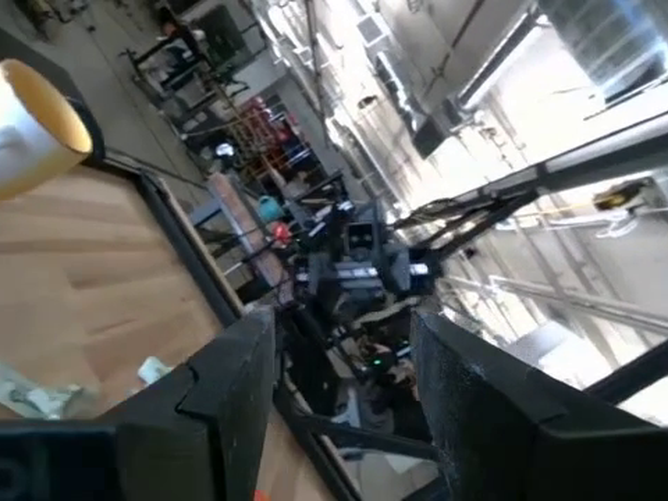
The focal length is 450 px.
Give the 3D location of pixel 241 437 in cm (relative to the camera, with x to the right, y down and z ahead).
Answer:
(-1.6, 3.2, 7.6)

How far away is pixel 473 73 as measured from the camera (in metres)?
3.85

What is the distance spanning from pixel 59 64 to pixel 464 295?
13.792ft

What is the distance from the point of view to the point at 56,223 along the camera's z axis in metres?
0.46

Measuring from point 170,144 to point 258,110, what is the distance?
101.0 cm

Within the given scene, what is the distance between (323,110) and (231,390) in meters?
5.01

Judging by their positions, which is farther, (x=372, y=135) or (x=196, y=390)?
(x=372, y=135)

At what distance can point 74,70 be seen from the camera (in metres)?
3.11

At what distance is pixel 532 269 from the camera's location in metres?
4.49

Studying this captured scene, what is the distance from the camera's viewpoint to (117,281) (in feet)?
1.68

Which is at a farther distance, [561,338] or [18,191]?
[561,338]

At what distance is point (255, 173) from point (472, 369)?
478.7 cm

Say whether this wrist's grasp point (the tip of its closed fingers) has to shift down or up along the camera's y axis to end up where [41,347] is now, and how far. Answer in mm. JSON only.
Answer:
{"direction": "down", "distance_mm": 56}

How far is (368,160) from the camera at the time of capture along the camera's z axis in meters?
4.87

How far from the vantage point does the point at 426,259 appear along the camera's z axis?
23.10 inches

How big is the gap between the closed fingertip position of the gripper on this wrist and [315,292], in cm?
48.8

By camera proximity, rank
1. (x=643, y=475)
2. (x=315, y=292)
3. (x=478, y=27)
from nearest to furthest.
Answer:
(x=643, y=475), (x=315, y=292), (x=478, y=27)

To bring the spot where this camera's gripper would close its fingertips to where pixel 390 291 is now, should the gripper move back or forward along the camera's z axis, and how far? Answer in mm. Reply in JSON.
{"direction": "forward", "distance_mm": 451}

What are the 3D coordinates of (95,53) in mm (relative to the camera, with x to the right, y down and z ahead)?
(-2130, -1757, 3885)

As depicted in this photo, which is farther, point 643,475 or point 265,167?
point 265,167

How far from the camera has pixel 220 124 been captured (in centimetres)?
464.7

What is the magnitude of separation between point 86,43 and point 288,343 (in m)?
4.20

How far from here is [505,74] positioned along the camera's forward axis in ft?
11.21

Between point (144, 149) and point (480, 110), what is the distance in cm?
280.9

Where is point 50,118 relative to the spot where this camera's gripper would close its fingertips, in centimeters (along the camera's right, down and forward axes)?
(-24.8, -13.4, 26.4)

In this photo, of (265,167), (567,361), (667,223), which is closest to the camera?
(667,223)

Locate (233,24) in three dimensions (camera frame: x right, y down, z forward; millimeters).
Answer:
(-1065, -2377, 4682)
